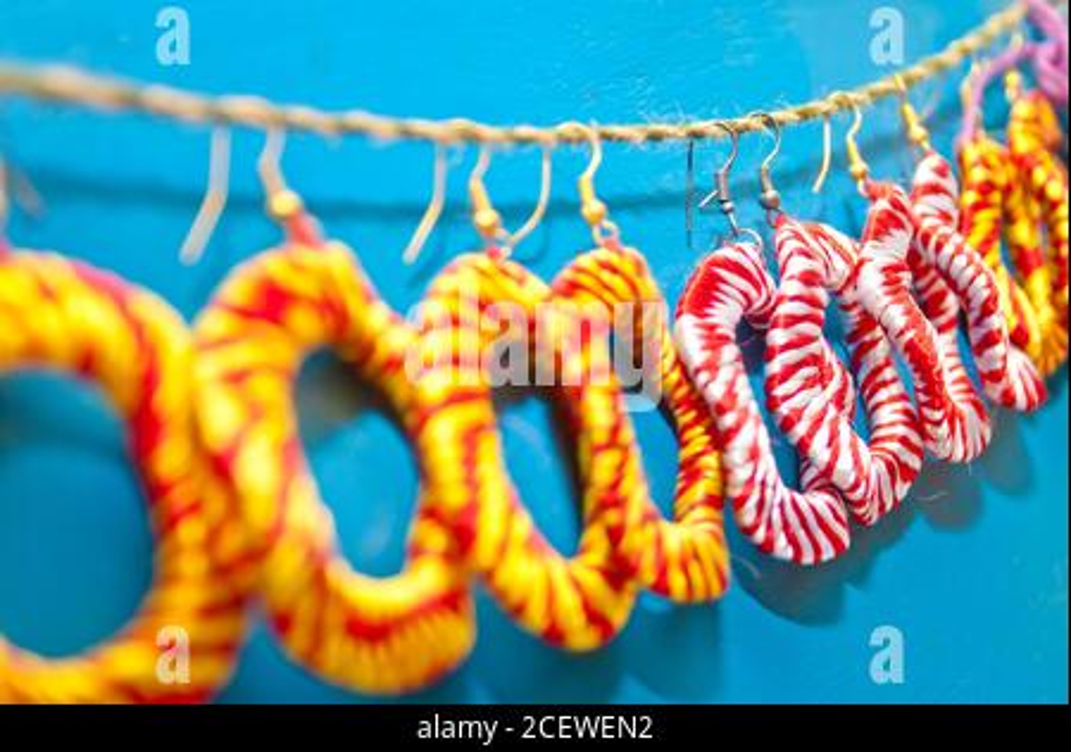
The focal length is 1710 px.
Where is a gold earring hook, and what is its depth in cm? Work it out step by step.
Pixel: (210, 198)
Edge pixels: (189, 265), (229, 129)
Apparent size = sqrt((229 - 189)^2 + (265 - 129)^2) = 142 px
True size: about 1.9 cm
Depth = focal length * true size / apparent size = 1710 * 1.9 / 142 = 22.9 cm
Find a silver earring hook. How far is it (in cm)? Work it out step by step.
Pixel: (765, 170)
Edge pixels: (767, 113), (769, 224)
Apparent size = sqrt((769 - 767)^2 + (224 - 113)^2) = 111 px
True size: about 1.8 cm
Depth = focal length * true size / apparent size = 1710 * 1.8 / 111 = 27.7 cm
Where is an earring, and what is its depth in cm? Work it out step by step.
Pixel: (282, 477)
Edge pixels: (272, 134), (386, 691)
Apparent size = sqrt((386 - 272)^2 + (691 - 134)^2) = 569 px
True size: about 7.1 cm
Depth = focal length * true size / apparent size = 1710 * 7.1 / 569 = 21.3 cm
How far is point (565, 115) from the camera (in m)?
0.26
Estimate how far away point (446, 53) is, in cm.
25.0
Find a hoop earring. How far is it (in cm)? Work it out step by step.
Pixel: (741, 415)
Edge pixels: (708, 258), (803, 562)
Apparent size = sqrt((803 - 708)^2 + (562 - 258)^2) = 318 px
True size: about 4.9 cm
Depth = focal length * true size / apparent size = 1710 * 4.9 / 318 = 26.3 cm
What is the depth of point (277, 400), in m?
0.21
